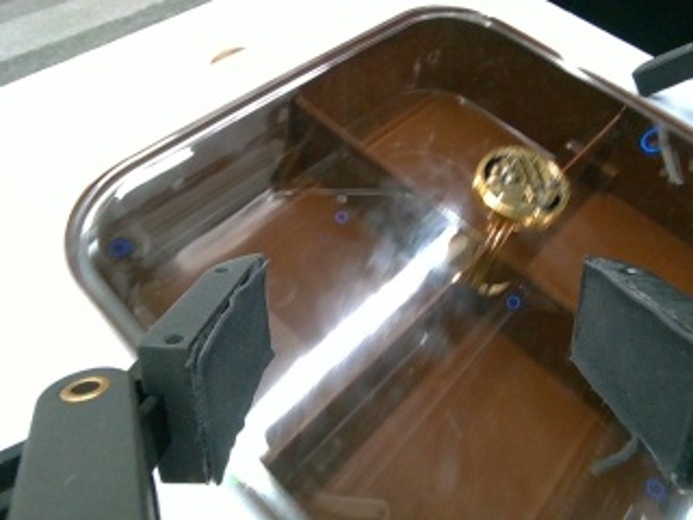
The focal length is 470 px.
the spot at pixel <341, 412> z distance from camera: 20.4cm
more distant of the spot at pixel <451, 293> / the spot at pixel <170, 393>: The spot at pixel <451, 293>
the spot at pixel <258, 59> depth value: 35.1cm
the spot at pixel <527, 473> camera range: 19.2cm
the spot at pixel <574, 180> depth: 26.4cm
the spot at pixel <497, 297> depth: 22.4cm
the spot at pixel <527, 473> to the spot at pixel <451, 293> straight line: 8.7cm
